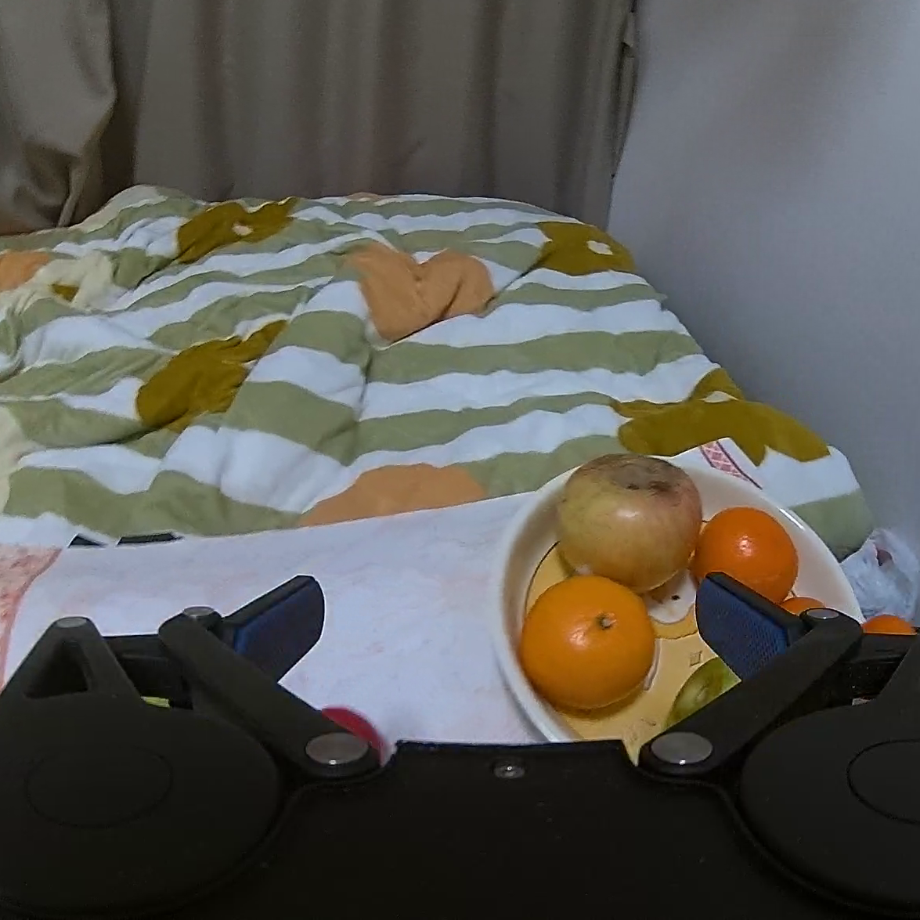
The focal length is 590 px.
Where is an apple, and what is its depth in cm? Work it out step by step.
Position in the image: (629, 521)
Opposite edges: (560, 493), (695, 543)
Apparent span = sqrt((695 - 560)^2 + (543 - 493)^2) = 144 px
Physical span: about 7.0 cm
Distance from the camera = focal length * physical span / apparent span = 590 * 7.0 / 144 = 28.7 cm
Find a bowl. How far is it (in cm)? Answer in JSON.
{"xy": [517, 552], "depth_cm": 28.0}
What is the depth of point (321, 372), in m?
0.631
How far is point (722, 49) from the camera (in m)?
0.819
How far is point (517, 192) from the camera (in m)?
1.361
